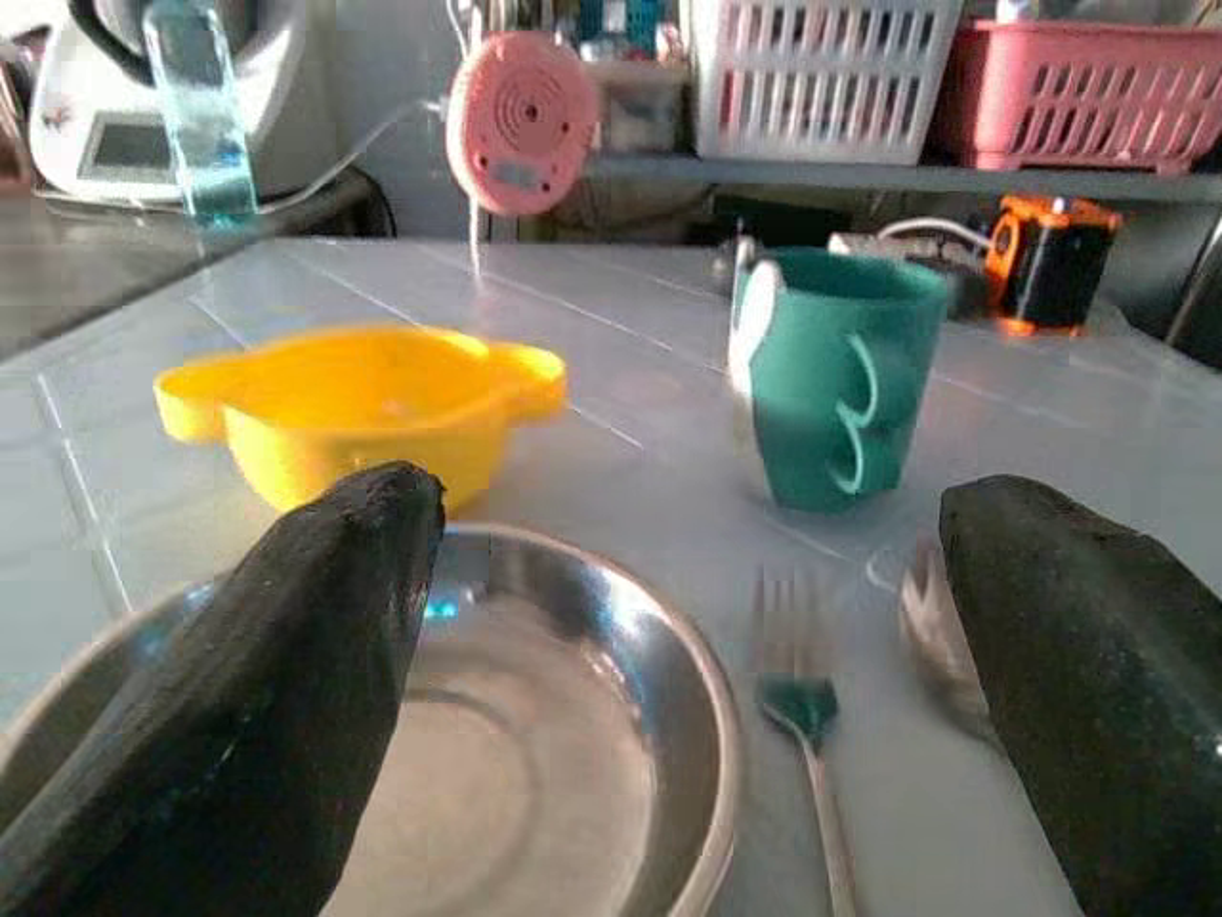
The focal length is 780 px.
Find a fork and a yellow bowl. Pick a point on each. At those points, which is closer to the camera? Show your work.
Fork: pixel (795, 696), depth: about 22.5 cm
Yellow bowl: pixel (308, 409), depth: about 32.0 cm
Compare the depths: 22.5 < 32.0
Closer: fork
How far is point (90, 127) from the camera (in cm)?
83.4
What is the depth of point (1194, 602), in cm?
6.7
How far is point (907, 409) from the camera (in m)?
0.268
